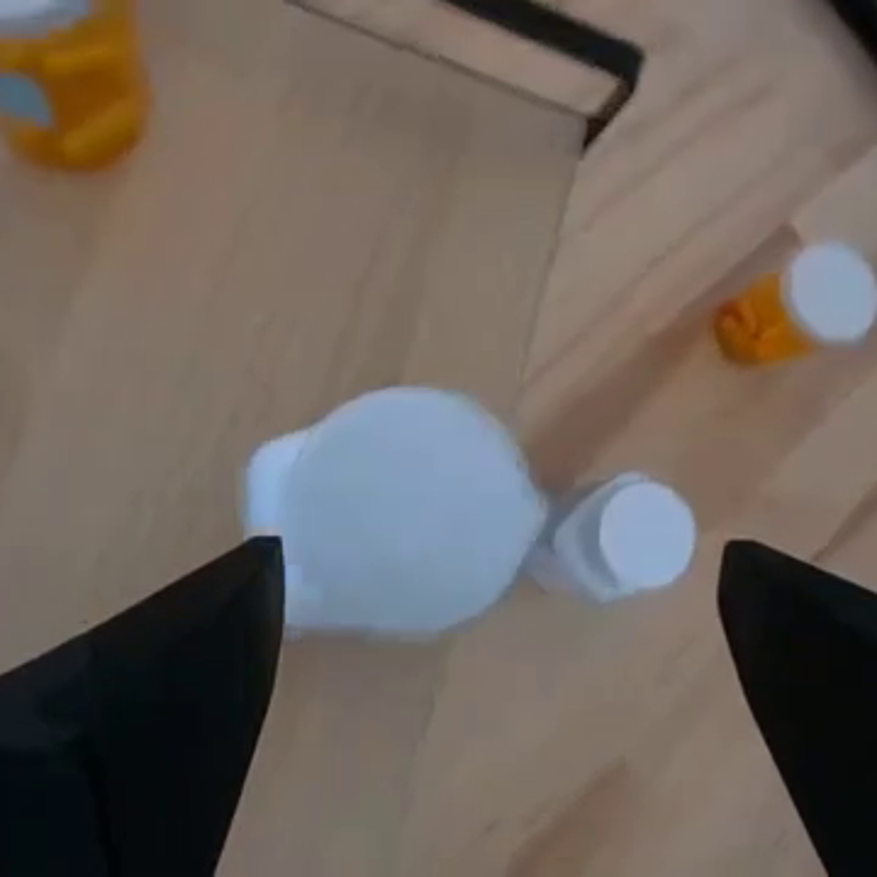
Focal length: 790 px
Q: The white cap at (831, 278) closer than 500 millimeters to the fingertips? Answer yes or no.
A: yes
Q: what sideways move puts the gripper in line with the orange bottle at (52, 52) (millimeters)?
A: 87 millimeters to the left
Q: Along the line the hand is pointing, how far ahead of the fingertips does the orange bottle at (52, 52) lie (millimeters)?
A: 74 millimeters
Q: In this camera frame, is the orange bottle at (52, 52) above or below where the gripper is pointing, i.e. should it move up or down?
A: up
